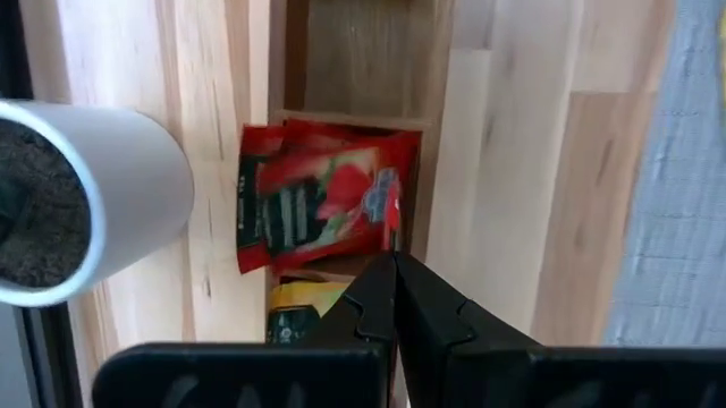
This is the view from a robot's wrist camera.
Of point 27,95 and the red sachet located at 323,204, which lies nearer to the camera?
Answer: The red sachet located at 323,204, by the look of it.
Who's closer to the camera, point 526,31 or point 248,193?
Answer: Should be point 248,193.
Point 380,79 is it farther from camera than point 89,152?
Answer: Yes.
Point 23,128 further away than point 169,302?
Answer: No.
